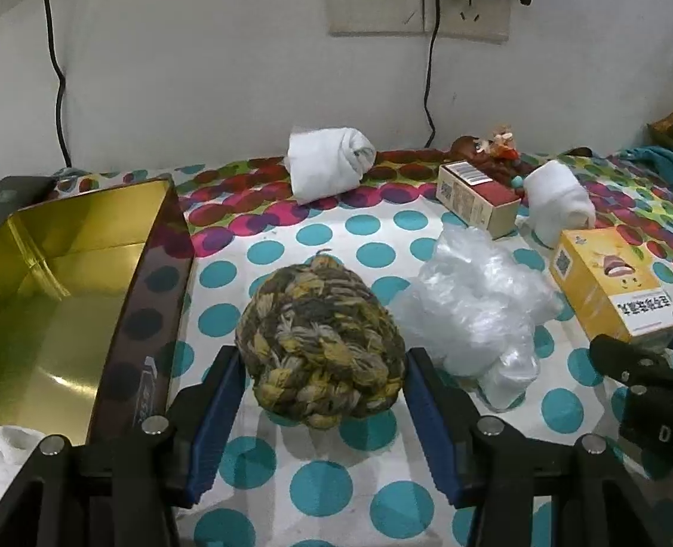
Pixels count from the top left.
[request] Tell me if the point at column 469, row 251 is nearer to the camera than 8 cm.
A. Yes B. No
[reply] B.
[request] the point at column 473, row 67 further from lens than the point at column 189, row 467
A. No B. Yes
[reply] B.
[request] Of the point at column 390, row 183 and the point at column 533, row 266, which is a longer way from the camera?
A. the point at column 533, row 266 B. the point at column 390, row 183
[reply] B.
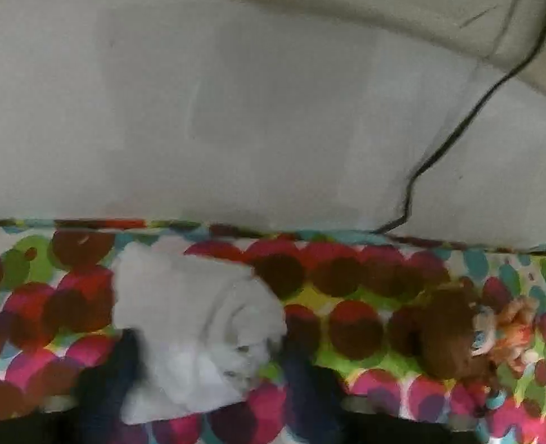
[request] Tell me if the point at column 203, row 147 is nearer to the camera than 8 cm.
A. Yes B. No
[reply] B.
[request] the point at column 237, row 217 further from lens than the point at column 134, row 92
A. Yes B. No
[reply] A.
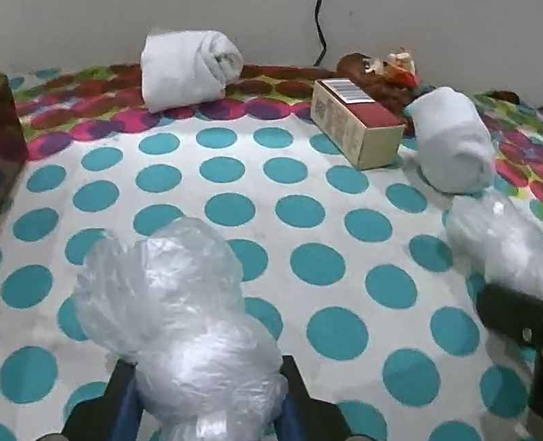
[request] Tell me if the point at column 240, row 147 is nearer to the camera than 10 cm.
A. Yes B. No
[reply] B.
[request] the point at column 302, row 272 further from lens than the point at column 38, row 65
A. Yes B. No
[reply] B.
